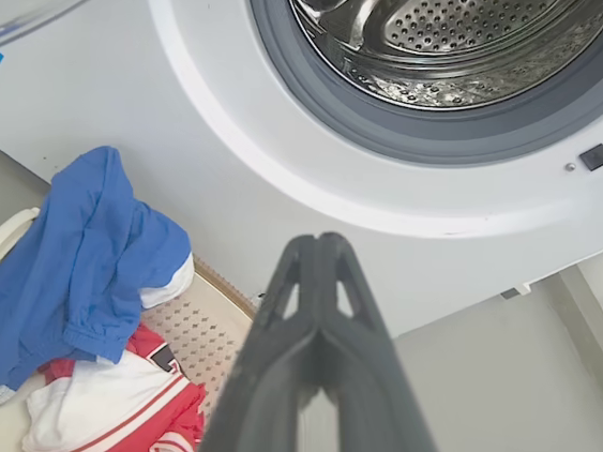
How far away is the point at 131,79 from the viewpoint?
490 millimetres

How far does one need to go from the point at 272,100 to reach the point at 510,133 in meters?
0.227

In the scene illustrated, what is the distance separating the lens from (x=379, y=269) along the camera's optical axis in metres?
0.602

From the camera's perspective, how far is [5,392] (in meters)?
0.467

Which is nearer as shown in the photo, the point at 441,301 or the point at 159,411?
the point at 159,411

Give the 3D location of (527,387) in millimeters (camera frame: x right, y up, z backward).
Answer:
(570, -409, -1305)

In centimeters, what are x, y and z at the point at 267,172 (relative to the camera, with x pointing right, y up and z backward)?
(-3.5, 5.4, -53.9)

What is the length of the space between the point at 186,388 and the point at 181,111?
10.29 inches

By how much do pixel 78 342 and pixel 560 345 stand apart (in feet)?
5.070

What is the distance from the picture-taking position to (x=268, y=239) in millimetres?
600

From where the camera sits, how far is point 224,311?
0.566 m

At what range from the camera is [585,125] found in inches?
18.23

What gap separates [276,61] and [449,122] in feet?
0.586

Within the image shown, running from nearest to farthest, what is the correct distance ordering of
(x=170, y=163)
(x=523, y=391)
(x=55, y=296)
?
(x=55, y=296)
(x=170, y=163)
(x=523, y=391)

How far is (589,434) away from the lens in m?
1.442

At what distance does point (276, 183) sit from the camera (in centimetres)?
54.4

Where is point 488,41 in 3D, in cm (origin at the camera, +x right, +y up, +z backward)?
(29.0, 28.8, -79.7)

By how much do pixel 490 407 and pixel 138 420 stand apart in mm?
885

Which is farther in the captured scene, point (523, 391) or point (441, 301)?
point (523, 391)

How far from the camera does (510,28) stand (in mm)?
782

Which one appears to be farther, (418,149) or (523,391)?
(523,391)

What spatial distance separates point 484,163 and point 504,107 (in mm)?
57

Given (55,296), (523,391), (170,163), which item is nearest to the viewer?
(55,296)
